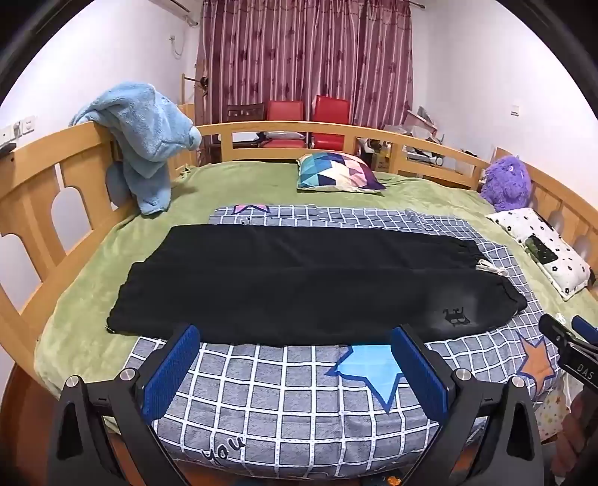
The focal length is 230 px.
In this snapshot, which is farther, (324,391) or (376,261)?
(376,261)

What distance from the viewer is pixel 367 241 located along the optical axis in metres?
0.575

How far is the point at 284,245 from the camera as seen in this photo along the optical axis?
1.801 ft

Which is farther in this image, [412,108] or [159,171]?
[412,108]

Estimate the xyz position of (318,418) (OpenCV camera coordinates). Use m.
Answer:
(0.030, 0.205, 0.247)

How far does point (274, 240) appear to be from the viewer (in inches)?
22.16

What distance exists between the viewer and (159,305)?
0.364 metres

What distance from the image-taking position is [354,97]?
1.958 m

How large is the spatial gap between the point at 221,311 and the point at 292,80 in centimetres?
244.5

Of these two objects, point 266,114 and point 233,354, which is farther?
point 266,114

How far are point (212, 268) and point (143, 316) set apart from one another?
17.5 cm

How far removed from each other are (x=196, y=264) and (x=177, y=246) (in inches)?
4.49

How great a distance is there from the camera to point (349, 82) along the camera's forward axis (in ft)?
6.081

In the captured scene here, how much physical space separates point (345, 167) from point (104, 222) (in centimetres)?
94.8

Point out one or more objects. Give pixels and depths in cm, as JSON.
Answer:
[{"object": "pants", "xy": [299, 276], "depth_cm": 43.0}, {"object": "checked sheet", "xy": [283, 403], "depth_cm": 26.4}]

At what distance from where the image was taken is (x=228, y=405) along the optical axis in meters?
0.254

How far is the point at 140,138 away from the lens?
506 millimetres

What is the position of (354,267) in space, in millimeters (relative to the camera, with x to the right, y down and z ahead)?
(120, 15, 459)
